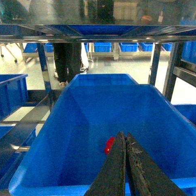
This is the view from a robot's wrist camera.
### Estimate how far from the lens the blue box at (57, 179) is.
Approximately 40.0 cm.

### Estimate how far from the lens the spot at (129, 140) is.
Approximately 8.7 cm.

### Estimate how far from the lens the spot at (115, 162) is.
Approximately 7.2 cm.

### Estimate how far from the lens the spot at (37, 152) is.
Approximately 29.8 cm.

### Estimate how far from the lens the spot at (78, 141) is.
Approximately 57.3 cm.

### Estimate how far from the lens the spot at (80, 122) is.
Approximately 65.4 cm.

